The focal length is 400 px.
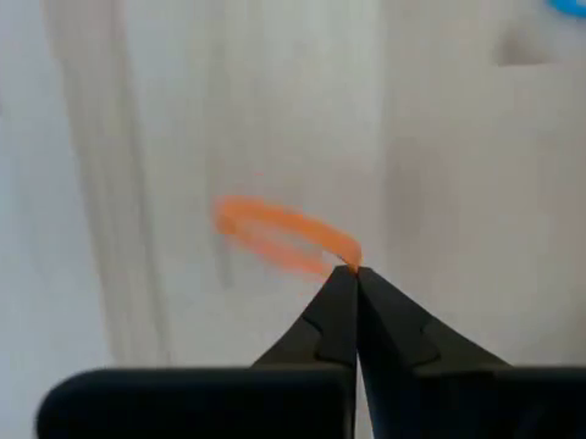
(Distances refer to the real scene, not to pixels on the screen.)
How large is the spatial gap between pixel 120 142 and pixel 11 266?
66 millimetres

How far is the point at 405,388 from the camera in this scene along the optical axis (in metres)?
0.065

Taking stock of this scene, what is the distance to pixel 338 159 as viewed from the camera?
15.4cm

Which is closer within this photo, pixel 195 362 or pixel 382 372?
pixel 382 372

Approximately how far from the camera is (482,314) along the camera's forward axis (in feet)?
0.559

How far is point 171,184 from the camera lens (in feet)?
0.510

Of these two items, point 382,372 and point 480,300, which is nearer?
point 382,372

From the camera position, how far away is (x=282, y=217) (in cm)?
15.9

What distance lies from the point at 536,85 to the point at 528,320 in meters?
0.102

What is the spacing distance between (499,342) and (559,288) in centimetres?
3.6

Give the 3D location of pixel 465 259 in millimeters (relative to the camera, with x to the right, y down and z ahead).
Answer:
(74, 17, 164)

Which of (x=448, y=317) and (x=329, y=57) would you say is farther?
(x=448, y=317)

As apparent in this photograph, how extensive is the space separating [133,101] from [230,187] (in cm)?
4.6

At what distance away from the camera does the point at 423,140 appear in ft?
0.502

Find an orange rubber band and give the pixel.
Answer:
[280, 234]

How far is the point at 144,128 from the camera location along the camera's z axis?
5.94 inches

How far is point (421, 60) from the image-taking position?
146 millimetres

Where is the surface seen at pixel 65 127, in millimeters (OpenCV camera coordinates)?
(-83, -34, 150)
